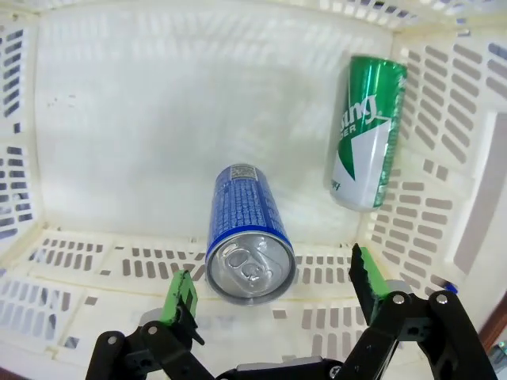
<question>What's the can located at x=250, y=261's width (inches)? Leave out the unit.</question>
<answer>1.8</answer>
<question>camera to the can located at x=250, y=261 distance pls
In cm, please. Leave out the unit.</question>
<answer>15.7</answer>
